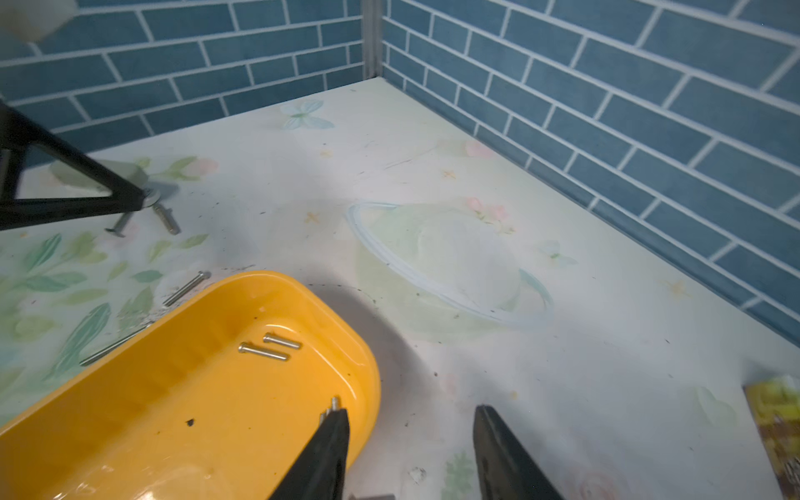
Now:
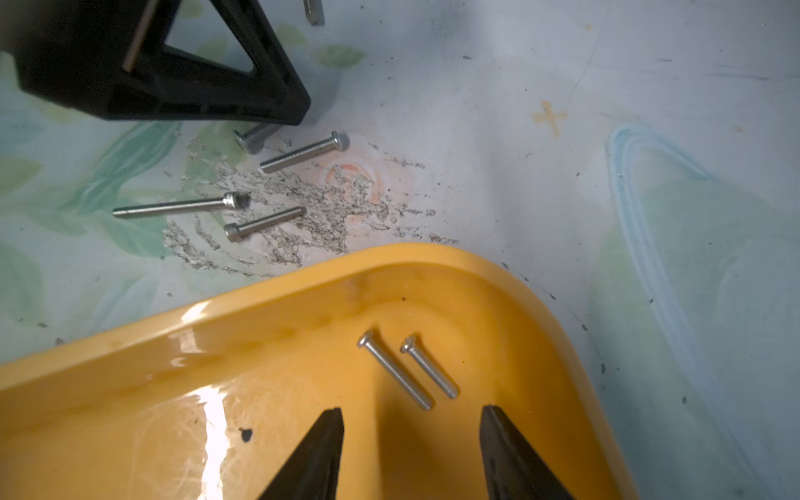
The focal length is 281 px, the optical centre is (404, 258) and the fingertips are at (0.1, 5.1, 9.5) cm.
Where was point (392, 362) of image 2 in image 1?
[260, 349]
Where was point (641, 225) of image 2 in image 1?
[372, 238]
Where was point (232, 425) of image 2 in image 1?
[180, 421]
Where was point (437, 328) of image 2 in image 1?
[280, 324]
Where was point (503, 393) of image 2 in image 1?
[322, 334]
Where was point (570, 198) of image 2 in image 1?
[333, 243]
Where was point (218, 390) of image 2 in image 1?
[168, 408]
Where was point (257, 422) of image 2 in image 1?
[194, 413]
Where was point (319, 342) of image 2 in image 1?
[219, 360]
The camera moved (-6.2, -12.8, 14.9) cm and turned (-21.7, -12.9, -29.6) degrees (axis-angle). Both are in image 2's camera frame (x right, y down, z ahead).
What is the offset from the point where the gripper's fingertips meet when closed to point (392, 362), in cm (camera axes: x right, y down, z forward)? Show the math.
In image 1: (260, 349)
Lens distortion: small
With the camera's turn undone = (260, 349) rotated by (21.7, 12.9, 29.6) degrees = (334, 181)
Parallax in y = 181 − 362 = -181 px
Pixels from centre = 181 − 258 = -77 px
Depth = (focal length × move down − pixels from centre × move ahead) ÷ parallax = (281 × (-12.8) − (-77) × 14.9) ÷ (-181) = (-3596.8 − (-1147.3)) ÷ (-181) = -2449.5 ÷ (-181) = 13.5 cm
Right of the camera ≈ -0.6 cm
Down from the camera ≈ 4.6 cm
From the fingertips = (right, down, depth) − fingertips = (-0.6, 4.6, 13.5) − (0.1, 5.1, 9.5) = (-0.7, -0.5, 4.0) cm
Between the fingers? no
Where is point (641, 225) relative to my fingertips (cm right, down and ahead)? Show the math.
In image 1: (372, 238)
Lens distortion: small
With the camera's turn undone = (372, 238) rotated by (21.7, 12.9, 29.6) degrees = (479, 128)
Parallax in x = 479 − 641 = -162 px
Pixels from centre = 479 − 404 = 75 px
Depth = (focal length × move right − pixels from centre × move ahead) ÷ parallax = (281 × (-6.2) − 75 × 14.9) ÷ (-162) = (-1742.2 − 1117.5) ÷ (-162) = -2859.7 ÷ (-162) = 17.7 cm
Right of the camera = (x − centre x) × depth ÷ focal length = (641 − 404) × 17.7 ÷ 281 = 14.9 cm
Down from the camera = (y − centre y) × depth ÷ focal length = (225 − 258) × 17.7 ÷ 281 = -2.1 cm
From the fingertips = (right, down, depth) − fingertips = (14.9, -2.1, 17.7) − (0.1, 5.1, 9.5) = (14.8, -7.2, 8.2) cm
Between the fingers? no
